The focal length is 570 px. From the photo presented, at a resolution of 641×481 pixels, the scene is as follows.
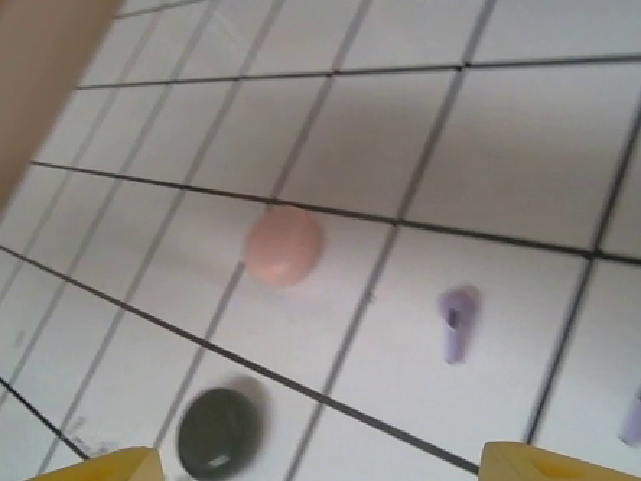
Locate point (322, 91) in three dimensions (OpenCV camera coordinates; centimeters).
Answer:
(0.1, -10.1, 39.3)

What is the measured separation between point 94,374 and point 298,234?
0.641ft

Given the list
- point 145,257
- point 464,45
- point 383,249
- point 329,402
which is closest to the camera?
point 329,402

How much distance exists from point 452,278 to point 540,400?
7.0 cm

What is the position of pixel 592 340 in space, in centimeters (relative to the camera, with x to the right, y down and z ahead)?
(10.7, 3.9, 22.5)

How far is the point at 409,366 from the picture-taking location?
0.867 feet

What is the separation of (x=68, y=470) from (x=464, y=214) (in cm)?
23.7

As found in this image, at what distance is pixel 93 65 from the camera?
66.1 cm

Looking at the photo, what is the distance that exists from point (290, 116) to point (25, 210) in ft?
1.158

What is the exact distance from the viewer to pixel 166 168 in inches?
18.38

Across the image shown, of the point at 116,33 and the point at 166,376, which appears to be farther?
the point at 116,33

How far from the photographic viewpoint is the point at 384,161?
1.087ft

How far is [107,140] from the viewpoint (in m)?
0.552

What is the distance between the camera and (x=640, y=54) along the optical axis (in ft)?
0.884

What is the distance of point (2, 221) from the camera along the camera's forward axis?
0.619 metres

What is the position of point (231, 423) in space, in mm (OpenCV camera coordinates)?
(-46, 94, 289)

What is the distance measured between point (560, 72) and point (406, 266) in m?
0.124

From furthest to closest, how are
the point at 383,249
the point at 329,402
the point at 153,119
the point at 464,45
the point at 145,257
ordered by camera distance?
the point at 153,119 > the point at 145,257 > the point at 464,45 > the point at 383,249 > the point at 329,402

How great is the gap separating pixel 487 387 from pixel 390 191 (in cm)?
12.3

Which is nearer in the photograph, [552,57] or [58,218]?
[552,57]

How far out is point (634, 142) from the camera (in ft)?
0.825

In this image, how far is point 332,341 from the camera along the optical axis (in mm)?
295

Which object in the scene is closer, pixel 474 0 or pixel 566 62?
pixel 566 62
